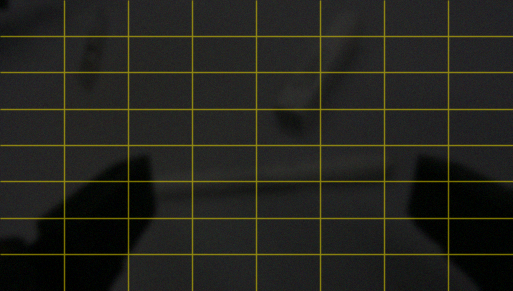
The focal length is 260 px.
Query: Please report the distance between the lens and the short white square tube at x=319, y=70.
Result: Around 155 mm
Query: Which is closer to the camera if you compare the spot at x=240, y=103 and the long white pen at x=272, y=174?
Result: The long white pen at x=272, y=174
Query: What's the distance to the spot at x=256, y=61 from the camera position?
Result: Around 207 mm
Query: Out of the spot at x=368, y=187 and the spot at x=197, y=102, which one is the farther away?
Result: The spot at x=197, y=102
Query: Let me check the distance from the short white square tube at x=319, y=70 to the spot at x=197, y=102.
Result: Around 91 mm
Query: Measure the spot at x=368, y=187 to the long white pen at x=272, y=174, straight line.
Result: Around 48 mm
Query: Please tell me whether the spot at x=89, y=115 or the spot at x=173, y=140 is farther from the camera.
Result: The spot at x=89, y=115
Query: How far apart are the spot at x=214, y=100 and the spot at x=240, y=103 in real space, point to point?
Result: Around 21 mm
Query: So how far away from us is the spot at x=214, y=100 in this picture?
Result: Around 192 mm
